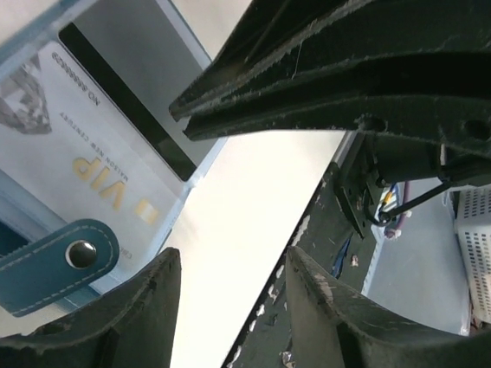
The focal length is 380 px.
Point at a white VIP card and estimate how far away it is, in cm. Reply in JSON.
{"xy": [46, 125], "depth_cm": 14.1}
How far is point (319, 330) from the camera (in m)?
0.088
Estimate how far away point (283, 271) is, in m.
0.268
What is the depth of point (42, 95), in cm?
14.1
